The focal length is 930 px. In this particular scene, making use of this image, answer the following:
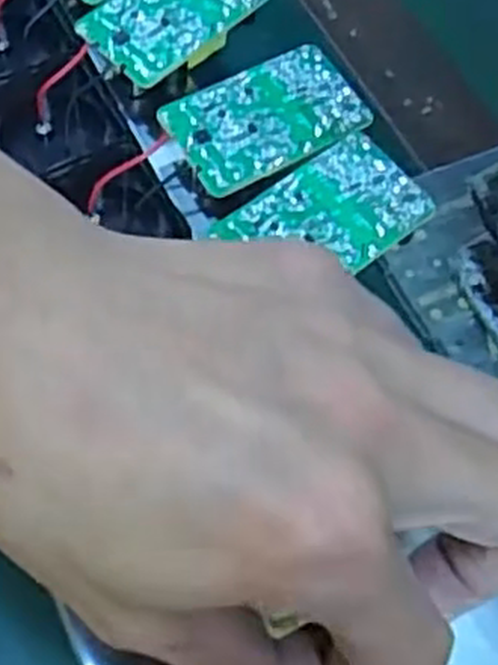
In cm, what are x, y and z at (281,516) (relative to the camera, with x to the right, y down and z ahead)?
(0.6, 3.2, 17.0)

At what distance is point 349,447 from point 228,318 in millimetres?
35

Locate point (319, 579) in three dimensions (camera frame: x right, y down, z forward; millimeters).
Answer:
(12, 43, 175)

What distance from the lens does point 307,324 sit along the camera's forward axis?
0.194m

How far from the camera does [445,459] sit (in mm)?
196

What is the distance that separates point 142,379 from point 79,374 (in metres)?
0.012

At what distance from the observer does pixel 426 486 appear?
0.198 meters

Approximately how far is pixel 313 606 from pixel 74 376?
61mm

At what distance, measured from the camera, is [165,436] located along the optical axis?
174 millimetres

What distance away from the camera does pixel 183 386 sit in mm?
179

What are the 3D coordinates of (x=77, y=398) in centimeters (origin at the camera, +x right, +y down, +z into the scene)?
(-3.2, 1.2, 17.4)

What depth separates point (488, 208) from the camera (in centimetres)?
34.5

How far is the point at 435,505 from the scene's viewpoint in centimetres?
20.2

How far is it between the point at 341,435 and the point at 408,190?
127 mm

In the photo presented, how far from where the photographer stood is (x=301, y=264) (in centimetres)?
20.5

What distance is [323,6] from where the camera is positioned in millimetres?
436
